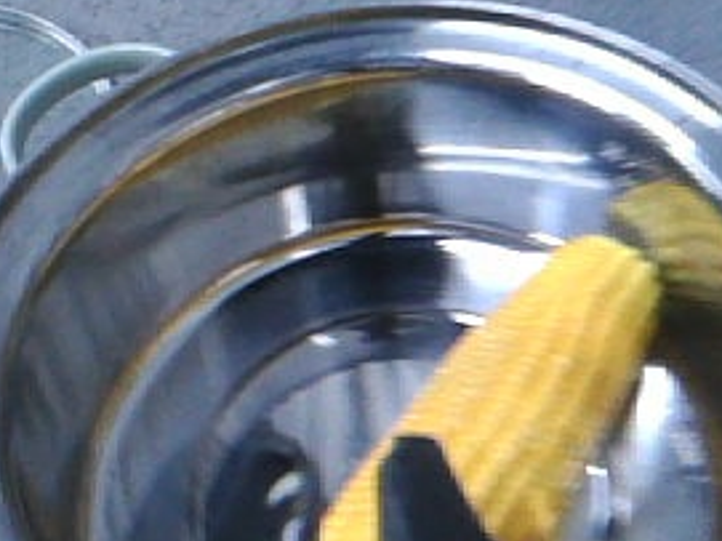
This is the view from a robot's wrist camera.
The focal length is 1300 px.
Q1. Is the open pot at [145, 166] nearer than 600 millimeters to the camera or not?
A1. Yep.

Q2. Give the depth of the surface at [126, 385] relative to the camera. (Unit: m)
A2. Close to 0.410 meters.

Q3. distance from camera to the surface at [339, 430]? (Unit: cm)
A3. Roughly 43.5 centimeters.

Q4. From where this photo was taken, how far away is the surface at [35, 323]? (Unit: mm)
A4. Somewhere near 362 millimeters.

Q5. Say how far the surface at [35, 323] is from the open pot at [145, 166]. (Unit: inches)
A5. Close to 2.3 inches.

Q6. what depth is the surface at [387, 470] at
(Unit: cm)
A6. The camera is 10.2 centimeters from the surface at [387, 470].

